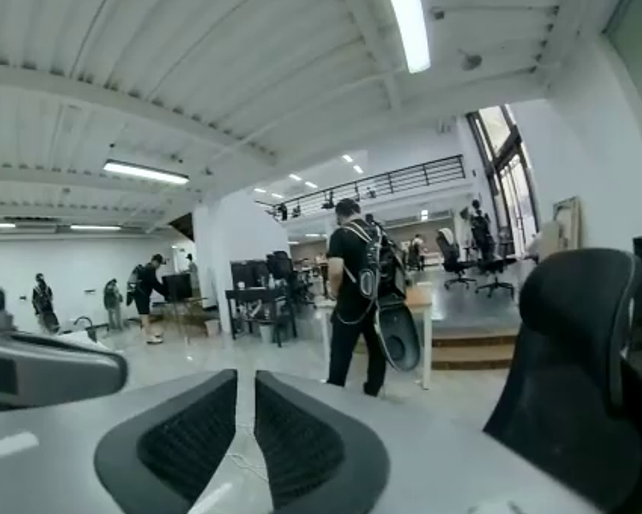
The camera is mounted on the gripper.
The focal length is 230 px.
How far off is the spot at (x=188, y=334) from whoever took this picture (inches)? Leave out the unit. 143.8
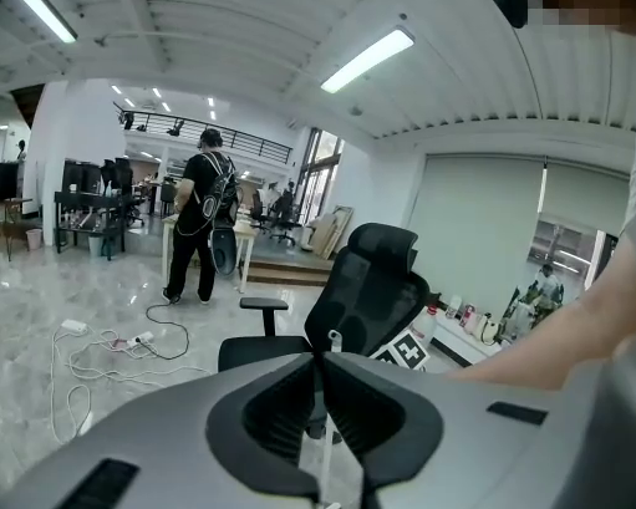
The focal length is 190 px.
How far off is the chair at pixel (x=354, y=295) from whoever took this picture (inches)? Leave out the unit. 32.3
